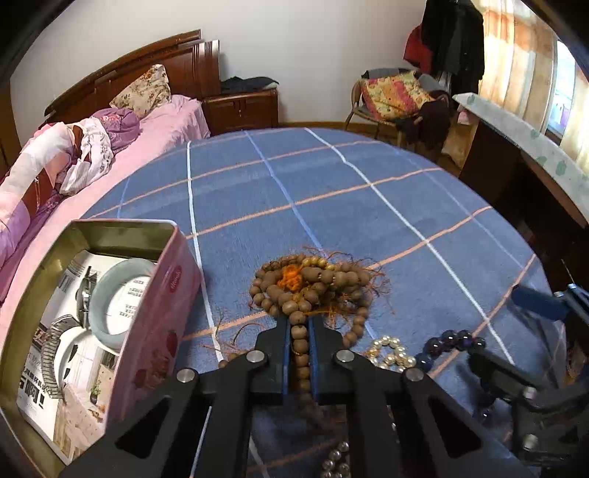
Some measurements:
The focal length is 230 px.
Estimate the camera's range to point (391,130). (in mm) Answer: 1261 millimetres.
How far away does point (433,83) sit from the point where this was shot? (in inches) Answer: Point (433,83) sits about 34.9 inches away.
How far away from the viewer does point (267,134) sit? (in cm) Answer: Maybe 29.7 centimetres.
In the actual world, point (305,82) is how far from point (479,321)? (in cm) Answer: 204.7 centimetres
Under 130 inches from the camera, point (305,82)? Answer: Yes.
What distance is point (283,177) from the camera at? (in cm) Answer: Close to 22.8 centimetres.
